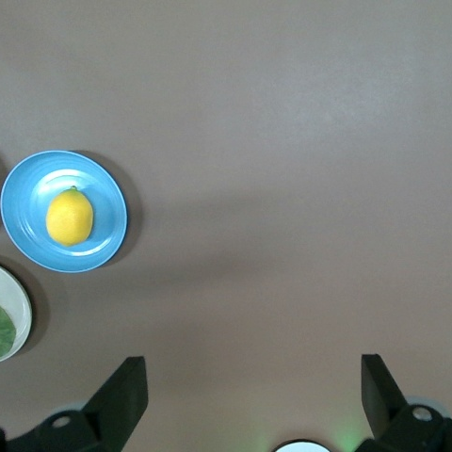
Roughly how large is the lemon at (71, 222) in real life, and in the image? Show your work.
True size ≈ 7.8 cm
Opposite edges: (58, 195), (81, 242)
Apparent size = √((81 − 58)² + (242 − 195)²) = 52 px
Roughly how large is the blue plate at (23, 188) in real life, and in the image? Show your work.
True size ≈ 19.7 cm
Opposite edges: (1, 211), (126, 211)
Apparent size = 126 − 1 = 125 px
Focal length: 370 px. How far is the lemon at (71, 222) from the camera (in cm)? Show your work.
Depth = focal length × true size / apparent size = 370 × 7.8 / 52 = 55.5 cm
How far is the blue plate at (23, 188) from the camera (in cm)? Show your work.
Depth = focal length × true size / apparent size = 370 × 19.7 / 125 = 58.3 cm
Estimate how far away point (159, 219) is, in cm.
60.4
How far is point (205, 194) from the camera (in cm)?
59.5
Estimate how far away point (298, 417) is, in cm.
68.9
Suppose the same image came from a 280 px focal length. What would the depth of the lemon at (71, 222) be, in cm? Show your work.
Depth = focal length × true size / apparent size = 280 × 7.8 / 52 = 42.0 cm
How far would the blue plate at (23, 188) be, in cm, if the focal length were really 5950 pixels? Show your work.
Depth = focal length × true size / apparent size = 5950 × 19.7 / 125 = 937.7 cm
